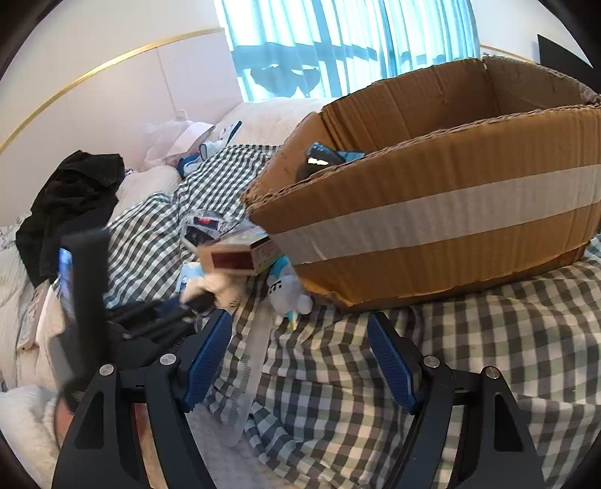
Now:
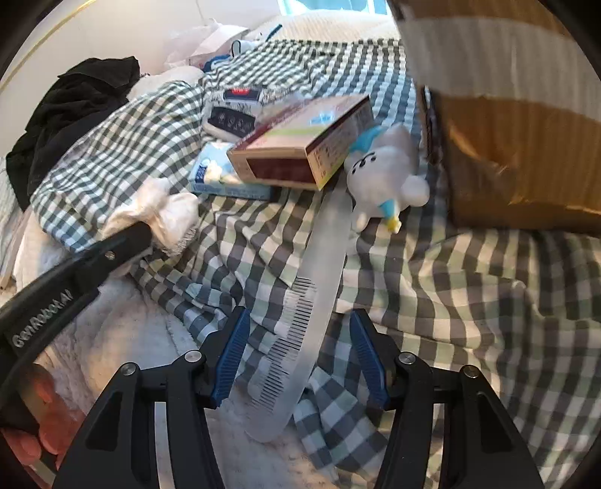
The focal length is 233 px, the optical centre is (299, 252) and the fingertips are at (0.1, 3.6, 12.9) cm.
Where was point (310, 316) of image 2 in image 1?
[250, 374]
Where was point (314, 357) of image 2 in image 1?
[253, 396]
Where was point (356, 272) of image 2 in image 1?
[274, 350]
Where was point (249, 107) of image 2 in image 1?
[211, 232]
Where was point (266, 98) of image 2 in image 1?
[222, 228]
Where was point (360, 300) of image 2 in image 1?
[276, 365]
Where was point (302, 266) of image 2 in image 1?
[246, 347]
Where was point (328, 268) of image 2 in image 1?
[259, 348]
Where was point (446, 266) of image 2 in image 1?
[329, 341]
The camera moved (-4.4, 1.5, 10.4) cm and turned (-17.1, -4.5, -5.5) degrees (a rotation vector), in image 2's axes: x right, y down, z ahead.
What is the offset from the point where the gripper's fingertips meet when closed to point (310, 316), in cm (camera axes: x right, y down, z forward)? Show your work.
In image 1: (250, 374)
Lens distortion: too large to triangulate
Depth ≈ 12.5 cm
Right of the camera = (x − centre x) × depth ÷ focal length = (310 − 299) × 12.5 ÷ 233 = 0.6 cm
Down from the camera = (y − centre y) × depth ÷ focal length = (316 − 252) × 12.5 ÷ 233 = 3.4 cm
From the fingertips = (right, down, depth) − fingertips = (0.6, 3.4, 12.5) − (0.1, 3.6, 12.9) = (0.5, -0.2, -0.4) cm
Would the fingertips close on that exact spot? yes
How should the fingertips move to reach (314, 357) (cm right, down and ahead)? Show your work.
In image 1: (253, 396)
Lens distortion: too large to triangulate
Depth ≈ 11.4 cm
Right of the camera ≈ 0.8 cm
Down from the camera ≈ 5.5 cm
From the fingertips = (right, down, depth) − fingertips = (0.8, 5.5, 11.4) − (0.1, 3.6, 12.9) = (0.7, 1.9, -1.5) cm
Would the fingertips close on that exact spot? maybe
